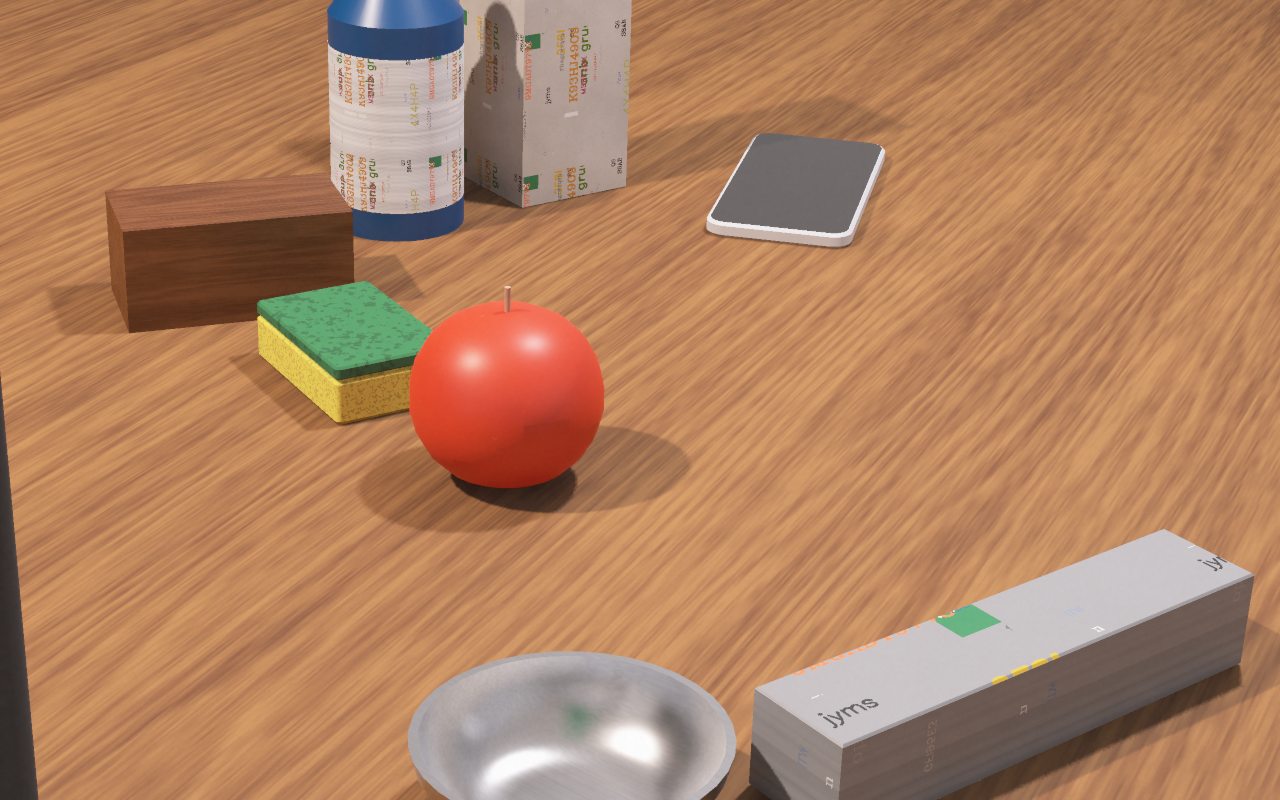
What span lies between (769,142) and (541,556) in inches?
19.59

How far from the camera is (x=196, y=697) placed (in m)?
0.785

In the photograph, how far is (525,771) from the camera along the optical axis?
0.744 m

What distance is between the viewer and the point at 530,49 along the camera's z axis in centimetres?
120.0

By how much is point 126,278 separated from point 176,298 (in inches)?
0.98

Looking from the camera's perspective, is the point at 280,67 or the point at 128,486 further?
the point at 280,67

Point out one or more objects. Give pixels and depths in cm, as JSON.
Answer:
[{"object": "phone", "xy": [798, 191], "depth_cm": 124.8}, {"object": "block", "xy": [224, 248], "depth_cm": 106.4}]

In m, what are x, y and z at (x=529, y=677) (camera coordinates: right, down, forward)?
(-0.036, 0.090, 0.757)

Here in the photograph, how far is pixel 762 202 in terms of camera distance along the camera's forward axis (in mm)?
1230

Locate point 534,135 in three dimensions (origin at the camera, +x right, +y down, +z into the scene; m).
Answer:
(-0.055, -0.139, 1.221)

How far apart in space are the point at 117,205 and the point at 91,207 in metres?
0.147

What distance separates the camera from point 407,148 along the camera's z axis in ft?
3.818

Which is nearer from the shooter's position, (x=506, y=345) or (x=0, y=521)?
(x=0, y=521)

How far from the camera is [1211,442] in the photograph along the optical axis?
0.996 meters

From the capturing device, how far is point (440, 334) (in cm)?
91.3

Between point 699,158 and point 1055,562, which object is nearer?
point 1055,562

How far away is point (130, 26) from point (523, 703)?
2.937 feet

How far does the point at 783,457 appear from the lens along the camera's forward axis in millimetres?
969
